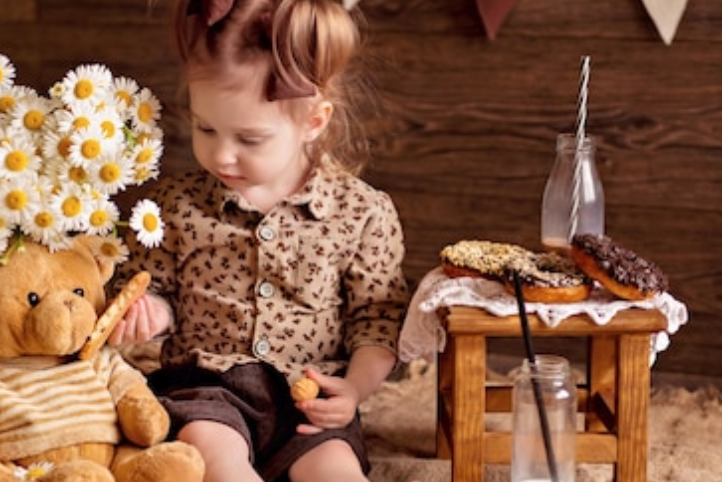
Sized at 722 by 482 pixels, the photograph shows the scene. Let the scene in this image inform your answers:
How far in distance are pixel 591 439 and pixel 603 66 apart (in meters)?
0.87

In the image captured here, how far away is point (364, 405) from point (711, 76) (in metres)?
0.79

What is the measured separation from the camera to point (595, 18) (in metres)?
2.45

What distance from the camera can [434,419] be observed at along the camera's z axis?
7.34 feet

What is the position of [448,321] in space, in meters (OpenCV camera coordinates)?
(0.11, 0.10, 1.74)

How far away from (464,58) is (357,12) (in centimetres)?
21

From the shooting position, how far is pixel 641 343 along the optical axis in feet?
5.77

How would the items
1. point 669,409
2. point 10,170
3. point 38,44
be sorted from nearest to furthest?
point 10,170 → point 669,409 → point 38,44

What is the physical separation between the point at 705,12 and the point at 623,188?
32 cm

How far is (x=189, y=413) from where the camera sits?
1.83 m

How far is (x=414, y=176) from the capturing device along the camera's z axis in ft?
8.58

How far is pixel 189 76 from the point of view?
1.85m

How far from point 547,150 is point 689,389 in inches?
18.6

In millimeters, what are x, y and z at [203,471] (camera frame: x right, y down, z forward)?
(-191, 280, 1746)

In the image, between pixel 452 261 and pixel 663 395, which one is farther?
pixel 663 395

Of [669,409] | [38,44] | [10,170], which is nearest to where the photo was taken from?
[10,170]

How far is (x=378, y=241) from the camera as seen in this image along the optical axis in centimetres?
197

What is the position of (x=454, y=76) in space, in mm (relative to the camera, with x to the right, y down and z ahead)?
(164, -289, 2548)

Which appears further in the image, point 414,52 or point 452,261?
point 414,52

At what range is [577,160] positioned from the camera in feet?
6.23

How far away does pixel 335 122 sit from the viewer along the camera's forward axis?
1984 mm

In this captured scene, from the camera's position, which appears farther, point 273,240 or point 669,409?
point 669,409

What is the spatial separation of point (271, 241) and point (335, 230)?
9cm
